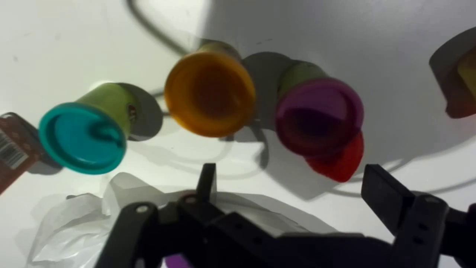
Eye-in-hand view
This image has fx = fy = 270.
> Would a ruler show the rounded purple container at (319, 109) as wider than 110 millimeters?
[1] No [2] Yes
[1] No
